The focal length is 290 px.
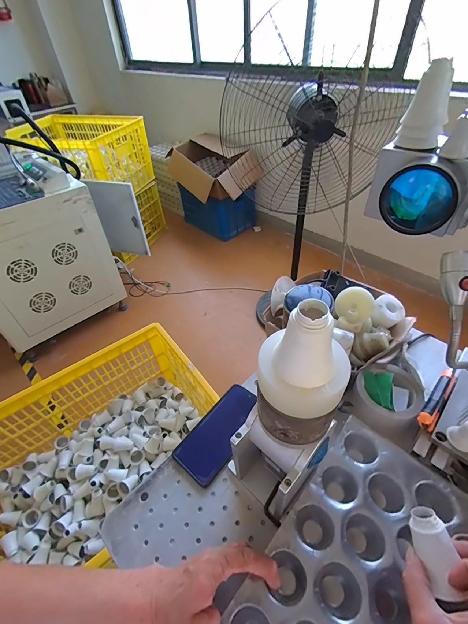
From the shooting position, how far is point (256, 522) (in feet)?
1.280

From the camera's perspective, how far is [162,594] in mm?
311

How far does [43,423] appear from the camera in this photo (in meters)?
1.150

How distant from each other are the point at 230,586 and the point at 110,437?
3.220 feet

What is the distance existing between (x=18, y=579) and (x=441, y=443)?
55.9cm

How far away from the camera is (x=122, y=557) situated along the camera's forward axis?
1.226 feet

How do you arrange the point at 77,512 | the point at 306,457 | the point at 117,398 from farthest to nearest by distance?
the point at 117,398, the point at 77,512, the point at 306,457

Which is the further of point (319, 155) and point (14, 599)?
point (319, 155)

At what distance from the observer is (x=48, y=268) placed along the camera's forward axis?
1491mm

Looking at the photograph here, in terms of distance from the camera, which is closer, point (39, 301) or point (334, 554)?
point (334, 554)

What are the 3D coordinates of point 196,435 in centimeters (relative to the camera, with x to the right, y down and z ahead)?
(-6.2, 20.2, 46.8)

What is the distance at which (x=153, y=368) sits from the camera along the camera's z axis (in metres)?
1.361

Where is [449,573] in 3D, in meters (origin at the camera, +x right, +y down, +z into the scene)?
(0.207, 0.252, 0.275)

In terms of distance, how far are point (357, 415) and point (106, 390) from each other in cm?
111.0

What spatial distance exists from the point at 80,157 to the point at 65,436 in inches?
72.12

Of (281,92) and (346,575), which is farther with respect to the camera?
(281,92)

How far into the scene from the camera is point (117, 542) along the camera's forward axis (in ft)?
1.264

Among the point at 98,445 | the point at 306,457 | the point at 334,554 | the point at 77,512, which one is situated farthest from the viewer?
the point at 98,445

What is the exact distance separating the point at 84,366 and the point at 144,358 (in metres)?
0.248

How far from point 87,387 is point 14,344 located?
77.6 centimetres

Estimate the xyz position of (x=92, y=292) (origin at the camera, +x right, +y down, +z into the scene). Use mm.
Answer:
(-843, -117, 1707)

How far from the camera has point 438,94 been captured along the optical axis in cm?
34.7

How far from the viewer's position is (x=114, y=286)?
1.776 metres
